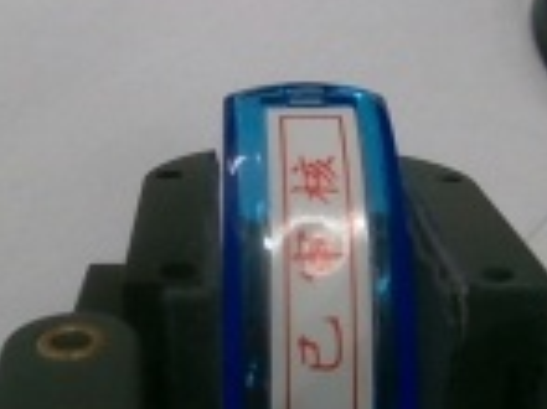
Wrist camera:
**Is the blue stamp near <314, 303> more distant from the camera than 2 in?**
yep

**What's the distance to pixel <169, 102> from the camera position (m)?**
about 0.191 m

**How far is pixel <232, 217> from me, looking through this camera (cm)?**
about 10.2 cm

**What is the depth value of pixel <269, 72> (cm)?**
about 19.7 cm

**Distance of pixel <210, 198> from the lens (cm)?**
about 10.6 cm

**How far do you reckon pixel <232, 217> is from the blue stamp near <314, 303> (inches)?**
about 0.6 in

